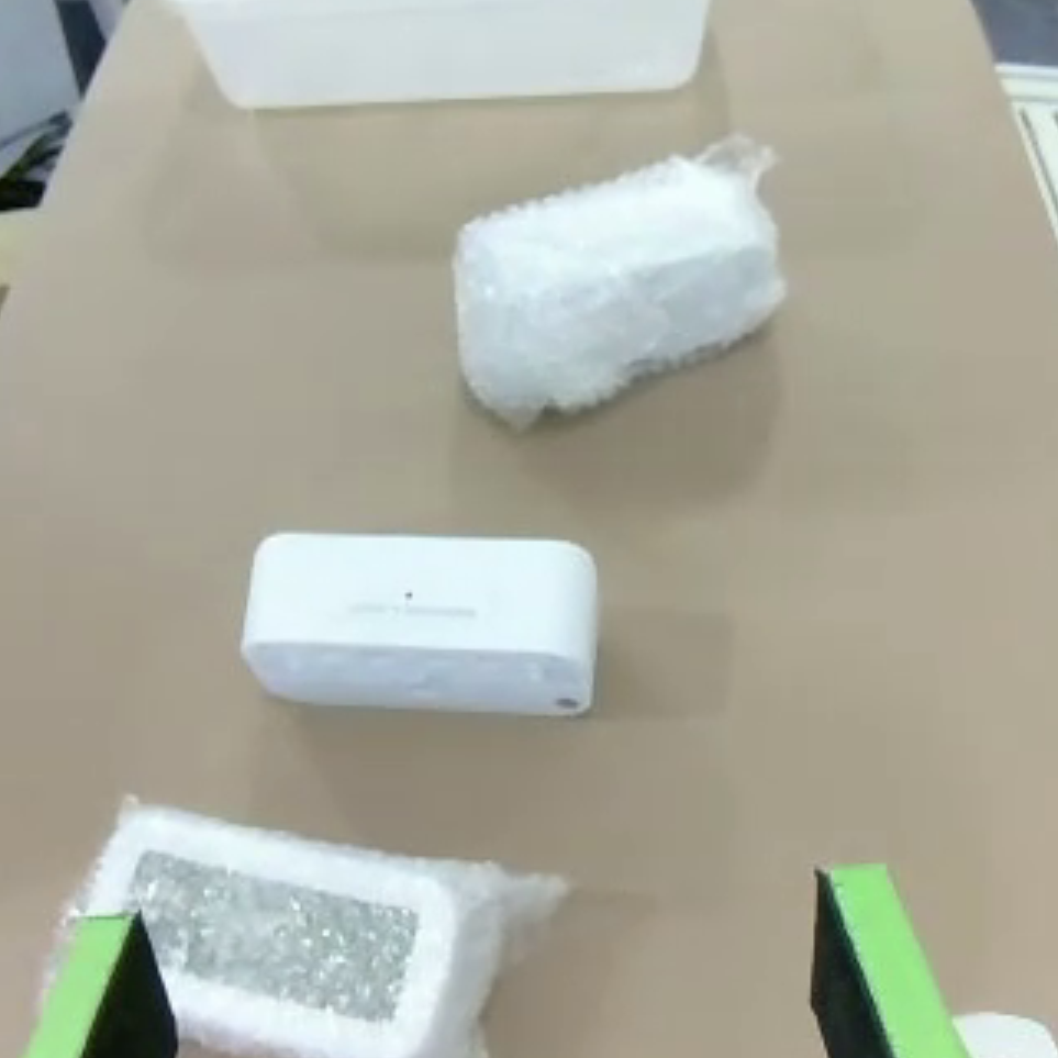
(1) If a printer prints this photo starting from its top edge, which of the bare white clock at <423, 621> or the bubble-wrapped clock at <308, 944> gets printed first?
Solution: the bare white clock
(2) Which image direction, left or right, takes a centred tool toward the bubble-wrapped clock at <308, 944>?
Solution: left
